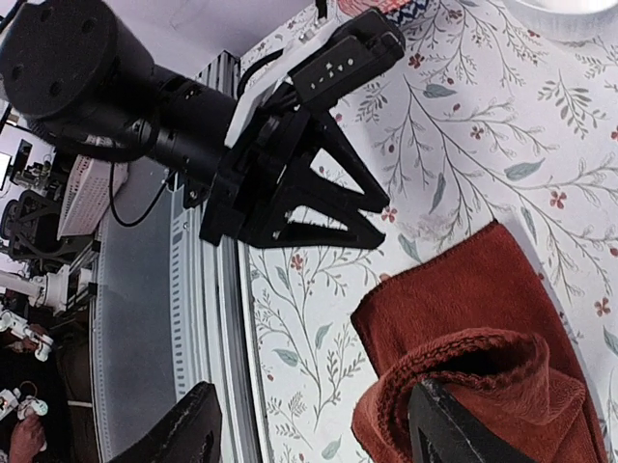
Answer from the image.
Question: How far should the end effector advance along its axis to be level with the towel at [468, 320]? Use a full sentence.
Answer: Along the gripper's pointing direction, the towel at [468, 320] lies ahead of the fingertips by 9.9 centimetres.

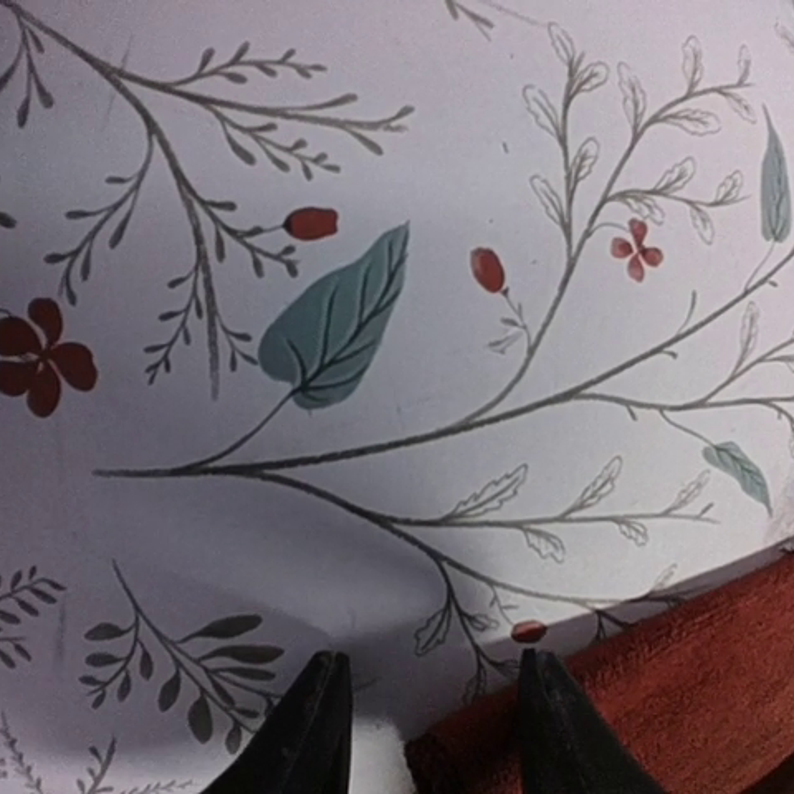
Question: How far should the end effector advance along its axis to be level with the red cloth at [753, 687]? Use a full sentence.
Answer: Along the gripper's pointing direction, the red cloth at [753, 687] lies ahead of the fingertips by 1.7 centimetres.

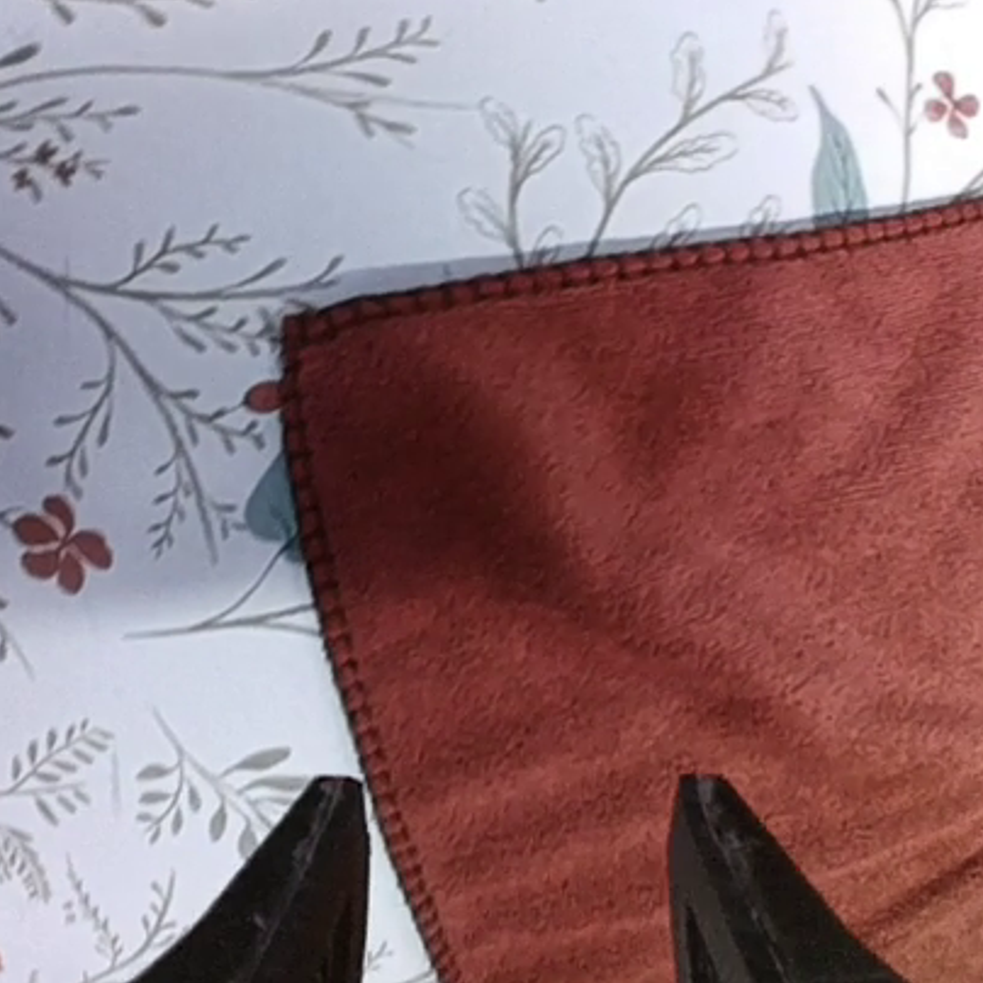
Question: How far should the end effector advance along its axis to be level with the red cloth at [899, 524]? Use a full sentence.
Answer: Along the gripper's pointing direction, the red cloth at [899, 524] lies ahead of the fingertips by 6.7 centimetres.

